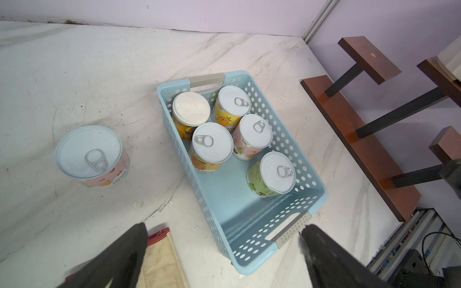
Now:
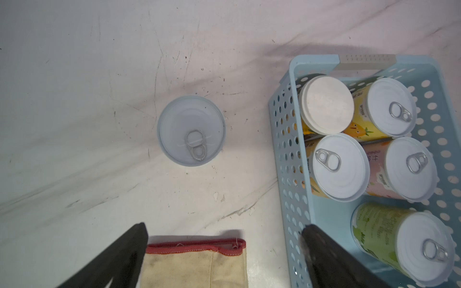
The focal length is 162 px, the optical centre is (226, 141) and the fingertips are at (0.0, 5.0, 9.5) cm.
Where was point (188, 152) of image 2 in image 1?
[90, 168]
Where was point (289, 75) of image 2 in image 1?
[158, 96]
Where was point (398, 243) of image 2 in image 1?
[263, 175]
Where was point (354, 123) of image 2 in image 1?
[221, 116]
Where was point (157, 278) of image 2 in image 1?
out of view
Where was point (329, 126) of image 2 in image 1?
[196, 119]
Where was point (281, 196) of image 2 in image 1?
[190, 182]
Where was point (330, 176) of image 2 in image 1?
[209, 150]
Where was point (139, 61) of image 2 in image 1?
[31, 119]
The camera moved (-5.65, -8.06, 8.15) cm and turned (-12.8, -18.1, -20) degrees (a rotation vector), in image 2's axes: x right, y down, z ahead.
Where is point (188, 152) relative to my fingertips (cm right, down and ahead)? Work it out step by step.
In image 1: (90, 168)
Lens distortion: small
Corrected for the turn = (90, 168) rotated by (12.8, 18.1, 20) degrees = (164, 98)
Parallax in y = 98 - 152 = -54 px
Pixels from centre = 98 - 141 = -43 px
Depth = (focal length * move down - pixels from centre * move ahead) / parallax = (162 * (-8.06) - (-43) * 8.15) / (-54) = (-1305.72 - (-350.45)) / (-54) = -955.27 / (-54) = 17.7 cm
Right of the camera = (x - centre x) * depth / focal length = (188 - 226) * 17.7 / 162 = -4.2 cm
Down from the camera = (y - centre y) * depth / focal length = (152 - 141) * 17.7 / 162 = 1.2 cm
From the fingertips = (right, down, depth) - fingertips = (-4.2, 1.2, 17.7) - (0.0, 5.0, 9.5) = (-4.2, -3.8, 8.2) cm
Would closing now pinch that exact spot? no
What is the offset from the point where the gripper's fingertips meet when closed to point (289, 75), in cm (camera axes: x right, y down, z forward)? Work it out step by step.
In image 1: (158, 96)
Lens distortion: small
Corrected for the turn = (158, 96) rotated by (12.8, 18.1, 20) degrees = (234, 45)
Parallax in x = 234 - 289 = -55 px
Pixels from centre = 234 - 226 = 8 px
Depth = (focal length * move right - pixels from centre * move ahead) / parallax = (162 * (-5.65) - 8 * 8.15) / (-55) = (-915.3 - 65.2) / (-55) = -980.5 / (-55) = 17.8 cm
Right of the camera: about 6.9 cm
Down from the camera: about -6.8 cm
From the fingertips = (right, down, depth) - fingertips = (6.9, -6.8, 17.8) - (0.0, 5.0, 9.5) = (6.9, -11.8, 8.3) cm
Would closing now pinch that exact spot? no
